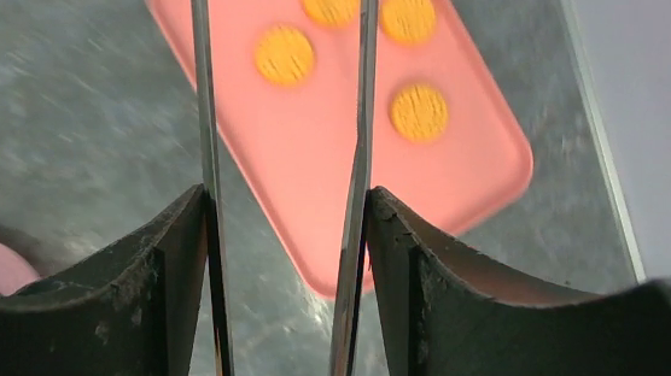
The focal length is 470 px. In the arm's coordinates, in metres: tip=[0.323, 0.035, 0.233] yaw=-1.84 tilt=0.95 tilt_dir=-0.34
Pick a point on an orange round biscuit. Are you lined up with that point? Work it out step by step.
Orange round biscuit: at (284, 52)
Where the gripper would land if lowered vertically: (259, 181)
Gap right in the picture ≈ 0.020 m
Gap up in the picture ≈ 0.103 m
Picture right, in the arm's axes = (cos(yaw), sin(yaw)) = (cos(-1.84), sin(-1.84)) = (-0.266, -0.964)
Picture up, in the arm's axes = (-sin(yaw), cos(yaw)) = (0.964, -0.266)
Move = gap right × picture right + gap up × picture up = 0.020 × (-0.266, -0.964) + 0.103 × (0.964, -0.266) = (0.094, -0.047) m
Goal = tip + move = (0.323, 0.035) + (0.094, -0.047) = (0.417, -0.012) m
Distance to move = √(0.094² + (-0.047)²) = 0.105 m
Lined up (within 0.02 m)? 0.105 ≥ 0.02, so no
